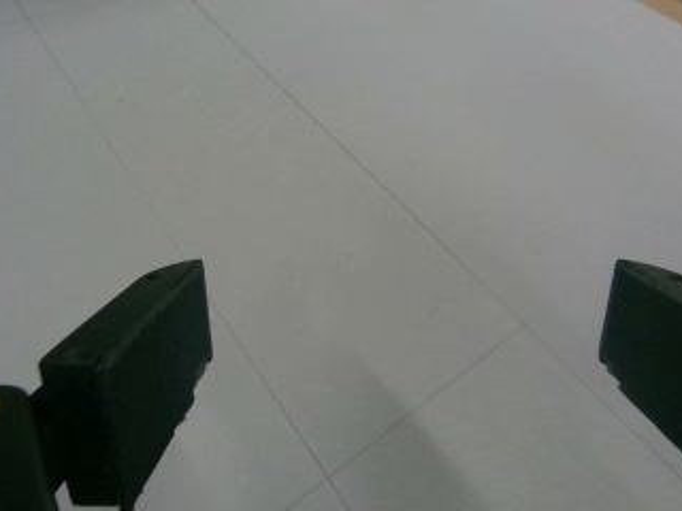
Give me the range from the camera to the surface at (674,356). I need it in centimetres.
7.6 cm
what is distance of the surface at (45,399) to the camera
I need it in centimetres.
6.3 cm
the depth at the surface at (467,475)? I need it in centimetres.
14.5 cm
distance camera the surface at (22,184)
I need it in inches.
8.0 in
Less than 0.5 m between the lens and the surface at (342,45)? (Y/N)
Y
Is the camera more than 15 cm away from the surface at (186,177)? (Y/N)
Y
